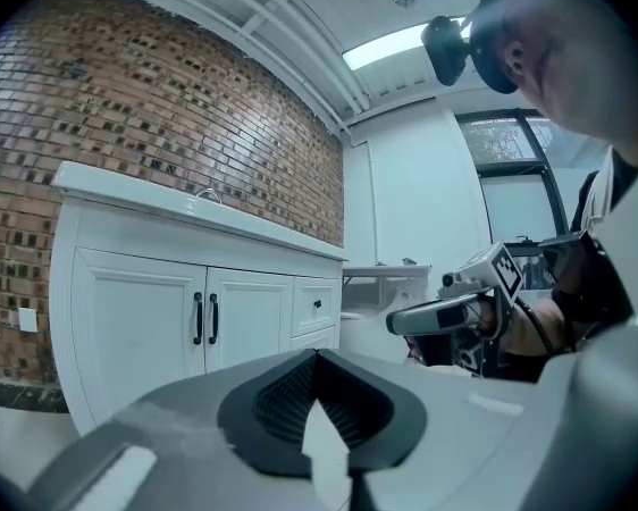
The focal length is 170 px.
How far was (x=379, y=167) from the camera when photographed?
170.1 centimetres

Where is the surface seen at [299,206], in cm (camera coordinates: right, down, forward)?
(-15.3, -38.7, 130.2)

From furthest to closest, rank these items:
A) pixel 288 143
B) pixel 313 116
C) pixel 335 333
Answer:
pixel 313 116
pixel 288 143
pixel 335 333

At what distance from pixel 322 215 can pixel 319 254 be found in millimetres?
916

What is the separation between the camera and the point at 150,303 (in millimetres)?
252

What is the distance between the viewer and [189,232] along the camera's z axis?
1.091 feet

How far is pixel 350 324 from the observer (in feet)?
3.417

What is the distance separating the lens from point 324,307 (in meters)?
0.741

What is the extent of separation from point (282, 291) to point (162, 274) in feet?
1.150

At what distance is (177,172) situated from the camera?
61.9cm

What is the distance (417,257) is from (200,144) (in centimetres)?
173.6

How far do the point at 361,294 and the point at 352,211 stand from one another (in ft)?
2.912

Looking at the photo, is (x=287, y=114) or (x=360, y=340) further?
(x=287, y=114)

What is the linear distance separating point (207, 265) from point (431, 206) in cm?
168.4

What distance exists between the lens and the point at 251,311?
1.484 ft

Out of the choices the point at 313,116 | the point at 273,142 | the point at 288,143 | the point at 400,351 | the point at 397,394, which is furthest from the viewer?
the point at 313,116

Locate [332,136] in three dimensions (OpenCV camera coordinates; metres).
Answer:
(0.171, -1.429, 1.832)

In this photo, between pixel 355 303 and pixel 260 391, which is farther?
pixel 355 303

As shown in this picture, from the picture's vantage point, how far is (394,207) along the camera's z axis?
5.134 feet

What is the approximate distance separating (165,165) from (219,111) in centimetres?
50.6

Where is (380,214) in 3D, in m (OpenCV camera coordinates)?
(0.615, -0.412, 1.637)

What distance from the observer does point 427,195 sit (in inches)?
54.76
